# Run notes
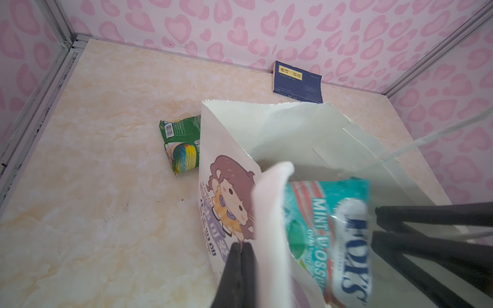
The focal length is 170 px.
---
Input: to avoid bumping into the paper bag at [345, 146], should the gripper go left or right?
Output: Left.
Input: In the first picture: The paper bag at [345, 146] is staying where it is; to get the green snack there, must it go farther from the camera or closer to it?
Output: Closer.
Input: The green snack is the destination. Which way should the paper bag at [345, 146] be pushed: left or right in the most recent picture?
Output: Left.
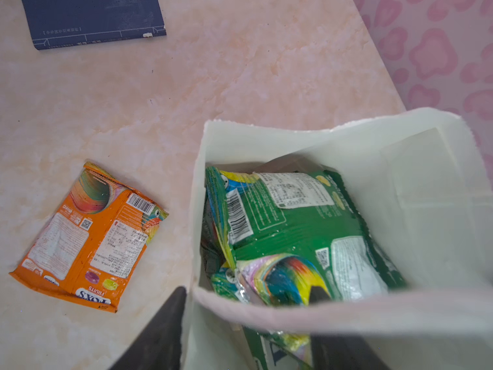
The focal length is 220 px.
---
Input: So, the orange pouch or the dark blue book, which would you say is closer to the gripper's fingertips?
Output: The orange pouch.
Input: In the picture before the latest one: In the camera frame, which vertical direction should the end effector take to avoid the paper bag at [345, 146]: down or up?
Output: Down.
